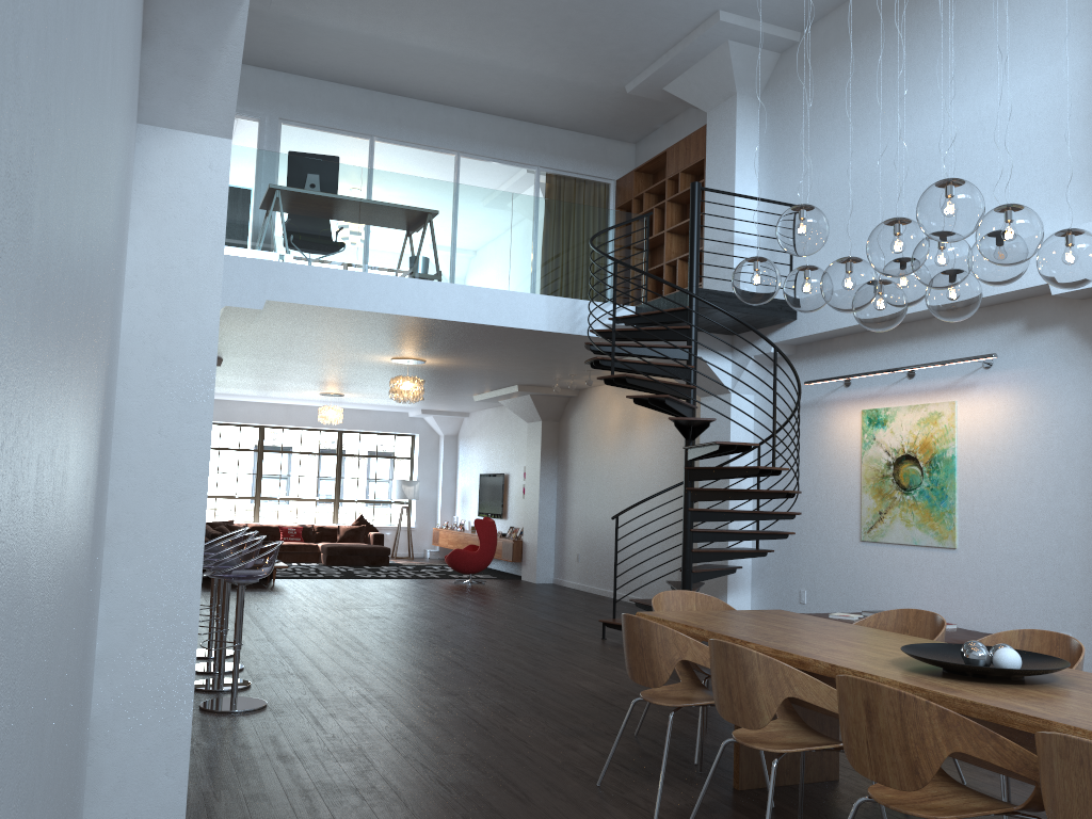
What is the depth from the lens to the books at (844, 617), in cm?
781.3
